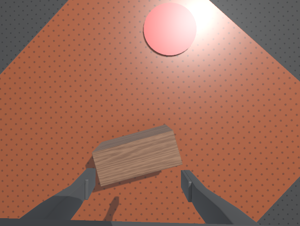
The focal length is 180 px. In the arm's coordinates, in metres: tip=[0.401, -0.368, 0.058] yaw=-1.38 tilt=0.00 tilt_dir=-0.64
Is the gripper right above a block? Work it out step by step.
Block: pixel (136, 155)
Where the gripper would land: (137, 143)
Error right in the picture ≈ -0.002 m
Error up in the picture ≈ -0.017 m
Picture right, in the arm's axes = (cos(yaw), sin(yaw)) = (cos(-1.38), sin(-1.38)) = (0.190, -0.982)
Picture up, in the arm's axes = (-sin(yaw), cos(yaw)) = (0.982, 0.190)
Move = error right × picture right + error up × picture up = -0.002 × (0.190, -0.982) + (-0.017) × (0.982, 0.190) = (-0.017, -0.001) m
Target = tip + move = (0.401, -0.368) + (-0.017, -0.001) = (0.384, -0.369) m
Length of the move = √((-0.017)² + (-0.001)²) = 0.017 m
Lined up (within 0.02 m)? 0.017 < 0.02, so yes
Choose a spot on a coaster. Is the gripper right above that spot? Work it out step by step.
Coaster: pixel (170, 29)
Where the gripper would land: (137, 143)
Error right in the picture ≈ 0.057 m
Error up in the picture ≈ 0.192 m
Picture right, in the arm's axes = (cos(yaw), sin(yaw)) = (cos(-1.38), sin(-1.38)) = (0.190, -0.982)
Picture up, in the arm's axes = (-sin(yaw), cos(yaw)) = (0.982, 0.190)
Move = error right × picture right + error up × picture up = 0.057 × (0.190, -0.982) + 0.192 × (0.982, 0.190) = (0.199, -0.019) m
Target = tip + move = (0.401, -0.368) + (0.199, -0.019) = (0.600, -0.387) m
Length of the move = √(0.199² + (-0.019)²) = 0.200 m
Lined up (within 0.02 m)? 0.200 ≥ 0.02, so no
